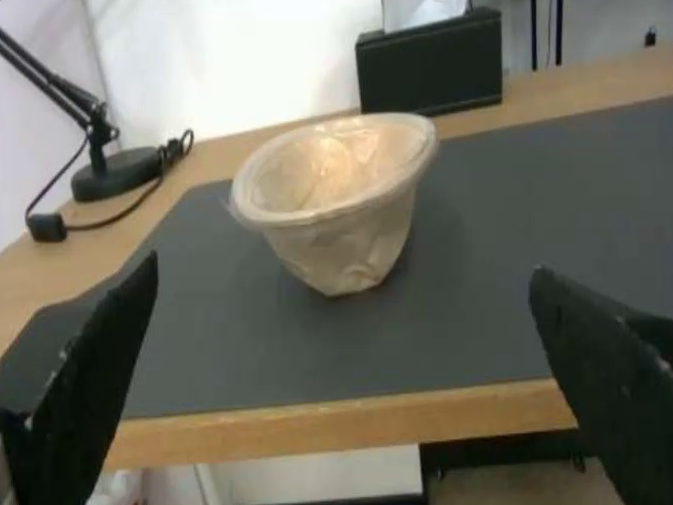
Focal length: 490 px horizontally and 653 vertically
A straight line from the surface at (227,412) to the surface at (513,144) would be 15.8 inches long.
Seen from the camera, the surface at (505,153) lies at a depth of 20.7 inches.
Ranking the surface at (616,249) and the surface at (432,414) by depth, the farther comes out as the surface at (616,249).
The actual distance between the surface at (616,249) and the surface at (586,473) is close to 41.6 inches.
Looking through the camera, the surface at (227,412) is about 11.2 inches away.
